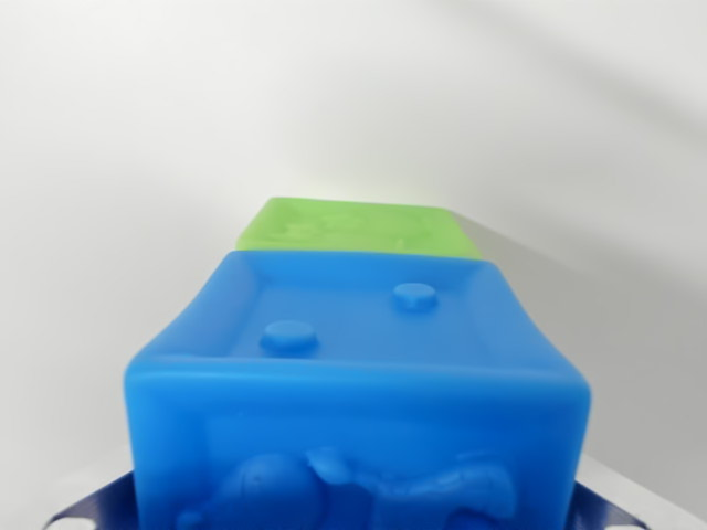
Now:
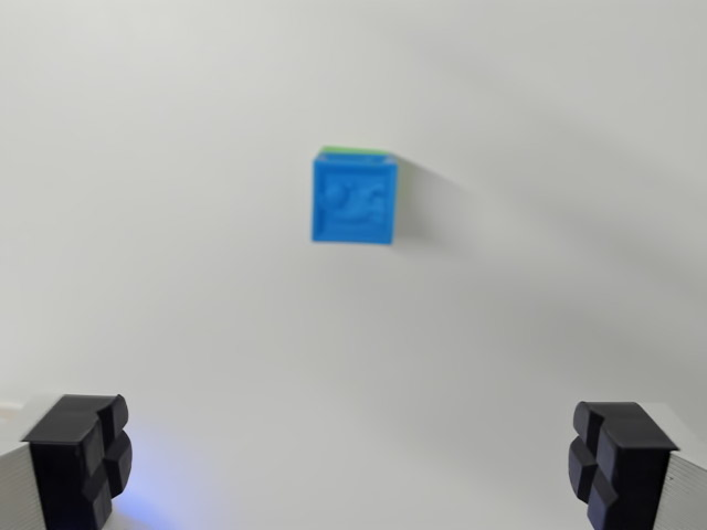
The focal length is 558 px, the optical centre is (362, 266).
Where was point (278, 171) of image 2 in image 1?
[152, 262]
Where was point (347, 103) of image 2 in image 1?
[333, 75]
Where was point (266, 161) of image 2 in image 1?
[117, 237]
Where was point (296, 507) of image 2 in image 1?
out of view
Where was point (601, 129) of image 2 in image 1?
out of view
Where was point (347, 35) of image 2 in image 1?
out of view
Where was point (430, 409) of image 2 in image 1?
out of view
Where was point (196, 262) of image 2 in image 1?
out of view
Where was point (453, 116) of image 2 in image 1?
[632, 110]
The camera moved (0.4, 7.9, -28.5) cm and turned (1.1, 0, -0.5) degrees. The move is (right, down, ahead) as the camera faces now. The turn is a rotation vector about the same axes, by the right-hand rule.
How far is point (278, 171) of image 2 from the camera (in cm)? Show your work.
Match in image 1: (152, 262)
Lens distortion: small
With the camera's turn undone = (152, 262) rotated by (-1.1, 0, 0.5) degrees = (152, 271)
Parallax in x = 152 - 278 = -126 px
Pixels from centre = 152 - 362 = -210 px
Depth = (focal length * move right - pixels from centre * move ahead) / parallax = (558 * 0.4 - (-210) * (-28.5)) / (-126) = (223.2 - 5985) / (-126) = -5761.8 / (-126) = 45.7 cm
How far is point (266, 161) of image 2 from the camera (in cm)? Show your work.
Match in image 1: (117, 237)
Lens distortion: small
With the camera's turn undone = (117, 237) rotated by (-1.1, 0, 0.5) degrees = (117, 246)
Parallax in x = 117 - 266 = -149 px
Pixels from centre = 117 - 362 = -245 px
Depth = (focal length * move right - pixels from centre * move ahead) / parallax = (558 * 0.4 - (-245) * (-28.5)) / (-149) = (223.2 - 6982.5) / (-149) = -6759.3 / (-149) = 45.4 cm
